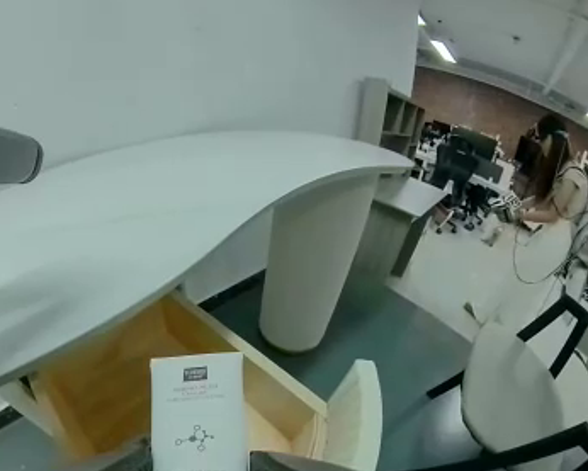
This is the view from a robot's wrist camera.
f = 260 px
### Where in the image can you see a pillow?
This photo doesn't show any pillow.

### For this image, determine the depth of point (259, 114).
99.0 cm

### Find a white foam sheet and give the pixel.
No white foam sheet in view, so I can't say.

### Can you see the open drawer?
Yes

